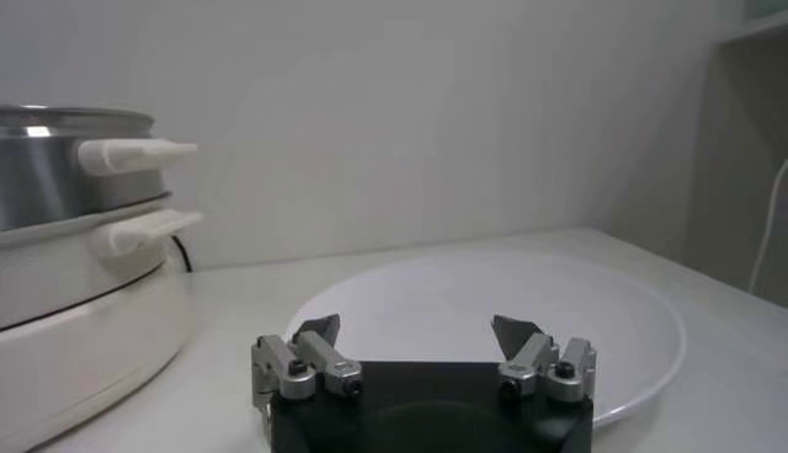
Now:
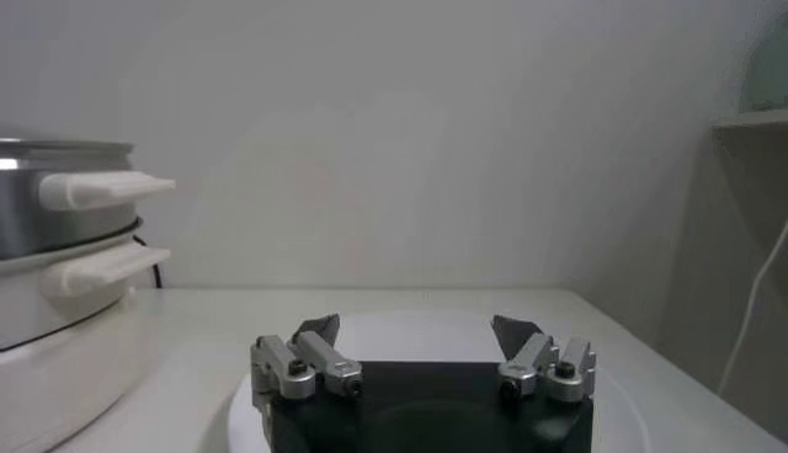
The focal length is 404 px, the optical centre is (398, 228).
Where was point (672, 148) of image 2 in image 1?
[678, 70]
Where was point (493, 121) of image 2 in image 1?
[494, 66]
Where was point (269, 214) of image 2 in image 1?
[285, 187]
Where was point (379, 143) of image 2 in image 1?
[384, 103]
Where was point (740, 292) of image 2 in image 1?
[762, 209]
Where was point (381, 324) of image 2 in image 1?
[409, 270]
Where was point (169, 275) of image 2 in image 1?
[197, 257]
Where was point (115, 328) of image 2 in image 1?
[160, 291]
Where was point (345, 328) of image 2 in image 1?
[375, 277]
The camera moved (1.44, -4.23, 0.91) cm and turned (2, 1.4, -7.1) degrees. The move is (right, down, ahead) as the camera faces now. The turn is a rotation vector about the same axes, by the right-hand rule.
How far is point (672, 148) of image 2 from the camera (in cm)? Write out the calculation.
In image 1: (678, 70)
Lens distortion: small
With the camera's turn undone = (678, 70) rotated by (-2, -1.4, 7.1) degrees = (677, 123)
Shift in y = 123 - 148 = -25 px
Pixels from centre = 123 - 228 = -105 px
Depth = (focal length * move down - pixels from centre * move ahead) / shift = (404 * (-4.23) - (-105) * 0.91) / (-25) = (-1708.92 - (-95.55)) / (-25) = -1613.37 / (-25) = 64.5 cm
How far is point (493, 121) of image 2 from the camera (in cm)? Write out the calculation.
In image 1: (494, 66)
Lens distortion: small
With the camera's turn undone = (494, 66) rotated by (-2, -1.4, 7.1) degrees = (501, 95)
Shift in y = 95 - 121 = -26 px
Pixels from centre = 95 - 228 = -133 px
Depth = (focal length * move down - pixels from centre * move ahead) / shift = (404 * (-4.23) - (-133) * 0.91) / (-26) = (-1708.92 - (-121.03)) / (-26) = -1587.89 / (-26) = 61.1 cm
